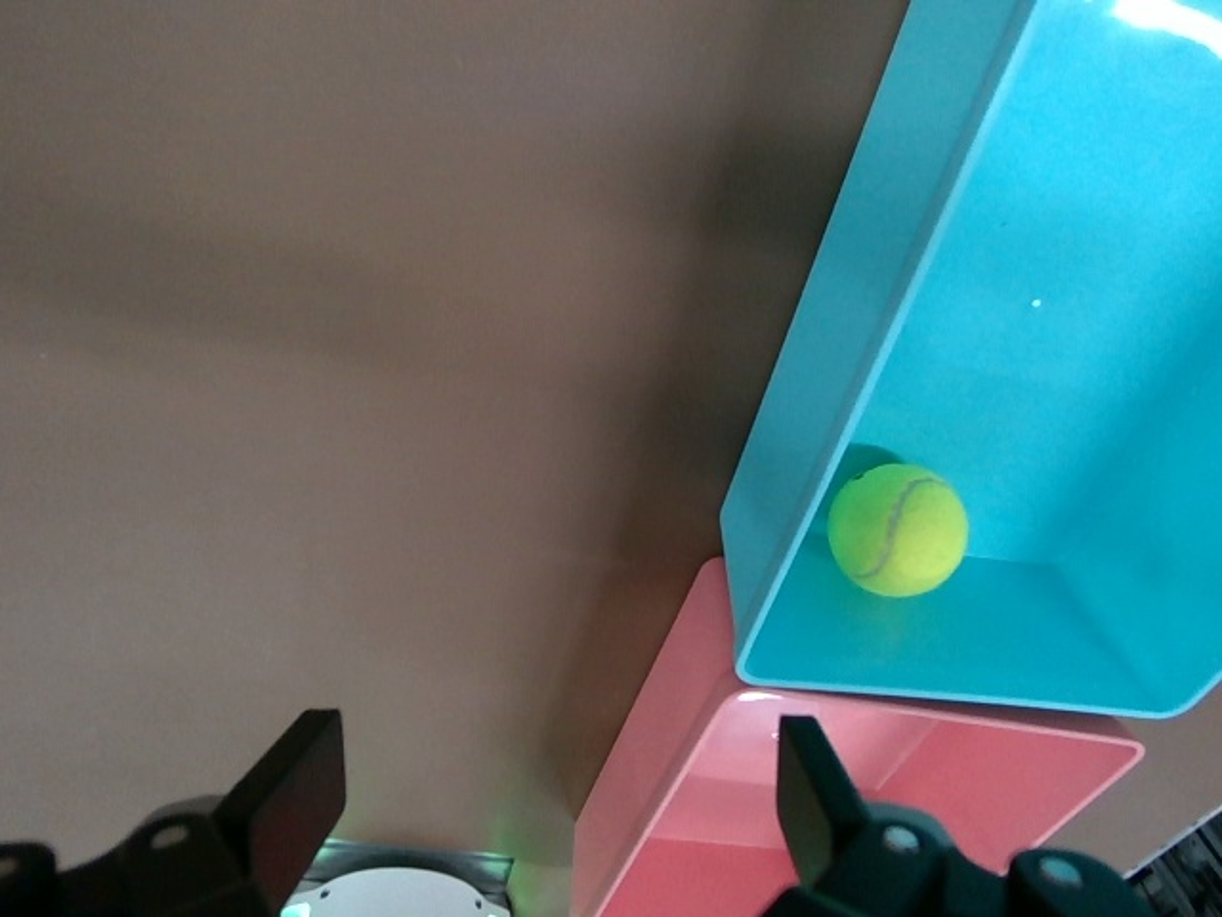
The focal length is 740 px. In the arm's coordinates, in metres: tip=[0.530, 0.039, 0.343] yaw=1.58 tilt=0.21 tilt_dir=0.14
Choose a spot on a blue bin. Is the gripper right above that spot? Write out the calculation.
Blue bin: at (1007, 323)
Going straight down, the gripper lands at: (576, 453)
Gap right in the picture ≈ 0.204 m
Gap up in the picture ≈ 0.058 m
Picture right, in the arm's axes = (cos(yaw), sin(yaw)) = (cos(1.58), sin(1.58)) = (-0.009, 1.000)
Picture up, in the arm's axes = (-sin(yaw), cos(yaw)) = (-1.000, -0.009)
Move = gap right · picture right + gap up · picture up = 0.204 · (-0.009, 1.000) + 0.058 · (-1.000, -0.009) = (-0.060, 0.203) m
Target = tip + move = (0.530, 0.039) + (-0.060, 0.203) = (0.470, 0.242) m
Length of the move = √((-0.060)² + 0.203²) = 0.212 m
Lined up (within 0.02 m)? 0.212 ≥ 0.02, so no
